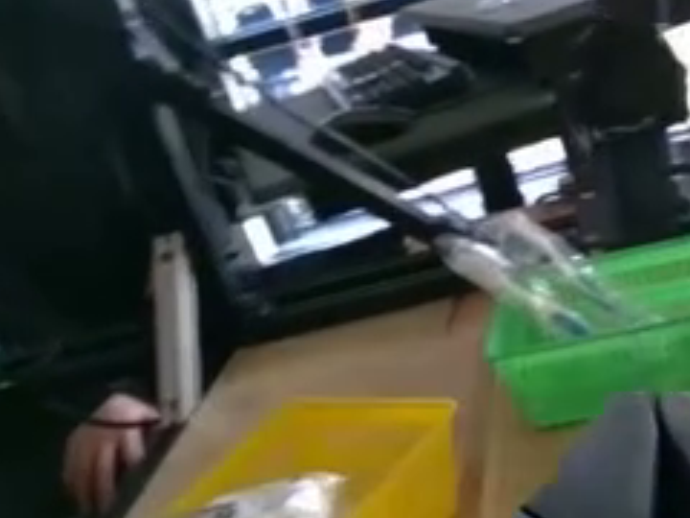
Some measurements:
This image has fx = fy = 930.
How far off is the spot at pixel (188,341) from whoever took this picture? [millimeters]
745 millimeters
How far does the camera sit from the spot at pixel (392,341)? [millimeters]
716 millimeters
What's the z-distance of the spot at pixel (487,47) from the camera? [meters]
1.173 meters
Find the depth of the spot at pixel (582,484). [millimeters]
76 millimeters
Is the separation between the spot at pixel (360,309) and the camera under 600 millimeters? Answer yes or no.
no
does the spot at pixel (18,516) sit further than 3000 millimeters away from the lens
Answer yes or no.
no
